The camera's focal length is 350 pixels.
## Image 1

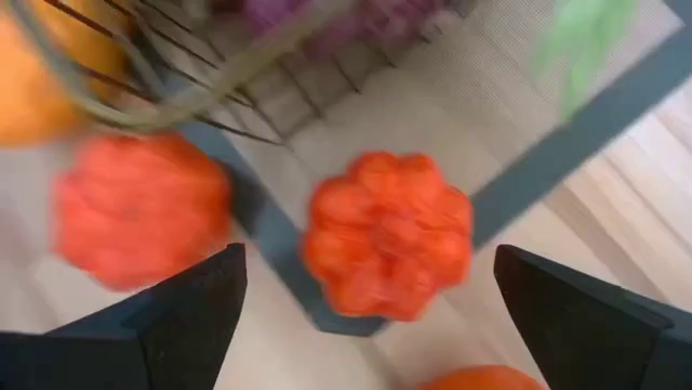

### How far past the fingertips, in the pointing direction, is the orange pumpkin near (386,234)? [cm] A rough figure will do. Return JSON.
{"value_cm": 3}

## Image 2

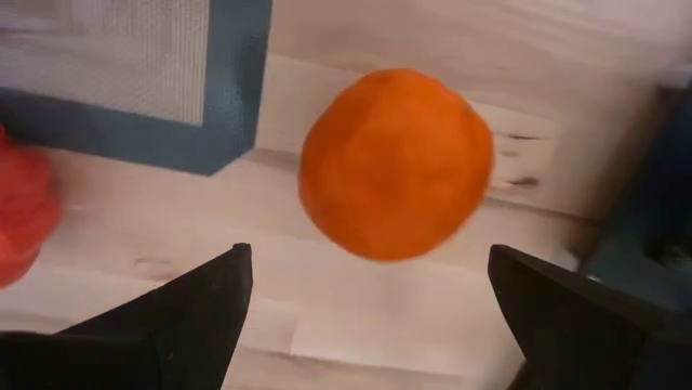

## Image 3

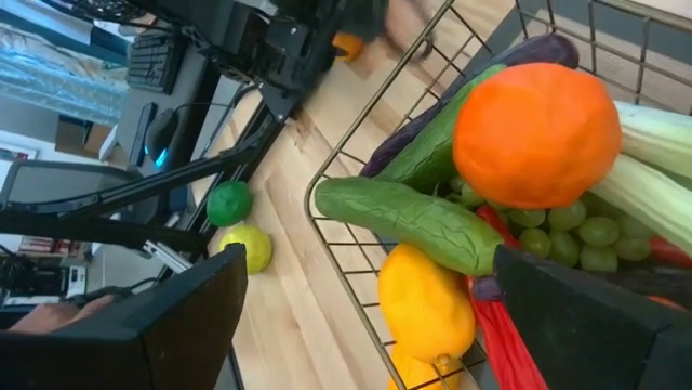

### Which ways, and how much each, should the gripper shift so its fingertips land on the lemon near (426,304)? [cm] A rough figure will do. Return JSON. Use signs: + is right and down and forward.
{"right_cm": 4, "down_cm": 7, "forward_cm": 7}

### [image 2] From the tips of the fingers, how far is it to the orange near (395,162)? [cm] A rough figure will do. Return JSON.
{"value_cm": 3}

